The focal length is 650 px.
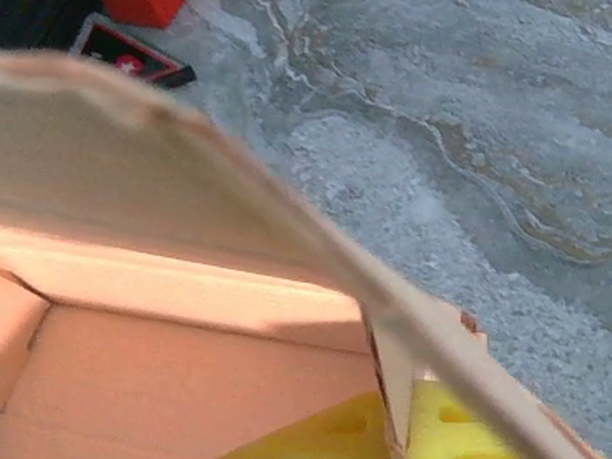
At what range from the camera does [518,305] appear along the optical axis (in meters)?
0.202

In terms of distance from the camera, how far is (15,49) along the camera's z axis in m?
0.269

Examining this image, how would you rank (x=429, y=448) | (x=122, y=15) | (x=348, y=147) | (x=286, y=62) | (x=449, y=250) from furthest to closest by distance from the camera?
(x=122, y=15)
(x=286, y=62)
(x=348, y=147)
(x=449, y=250)
(x=429, y=448)

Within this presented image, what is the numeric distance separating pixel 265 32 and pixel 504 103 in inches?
4.54

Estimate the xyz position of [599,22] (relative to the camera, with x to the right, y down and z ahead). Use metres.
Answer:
(0.123, -0.087, 0.254)

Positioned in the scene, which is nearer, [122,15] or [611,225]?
[611,225]

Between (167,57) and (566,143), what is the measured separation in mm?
173

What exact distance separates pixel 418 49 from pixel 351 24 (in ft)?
0.115

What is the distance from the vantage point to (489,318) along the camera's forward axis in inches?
7.95

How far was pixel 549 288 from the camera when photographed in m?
0.202

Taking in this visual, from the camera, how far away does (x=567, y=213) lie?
0.213 meters

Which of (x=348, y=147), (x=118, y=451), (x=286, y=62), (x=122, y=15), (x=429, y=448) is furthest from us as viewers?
(x=122, y=15)

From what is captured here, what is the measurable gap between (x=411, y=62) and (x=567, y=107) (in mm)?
67

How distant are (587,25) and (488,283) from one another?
127 mm

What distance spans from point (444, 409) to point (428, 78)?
0.645 ft

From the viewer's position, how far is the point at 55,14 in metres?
0.287

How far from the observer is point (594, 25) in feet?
0.830

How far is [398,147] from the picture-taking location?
244 mm

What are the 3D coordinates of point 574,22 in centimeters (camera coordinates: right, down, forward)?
(11.3, -8.7, 25.7)

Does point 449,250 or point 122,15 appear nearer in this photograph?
point 449,250

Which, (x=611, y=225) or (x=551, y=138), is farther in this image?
(x=551, y=138)

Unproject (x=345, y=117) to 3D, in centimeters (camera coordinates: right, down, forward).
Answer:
(1.6, -4.5, 25.7)

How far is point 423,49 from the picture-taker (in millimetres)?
267
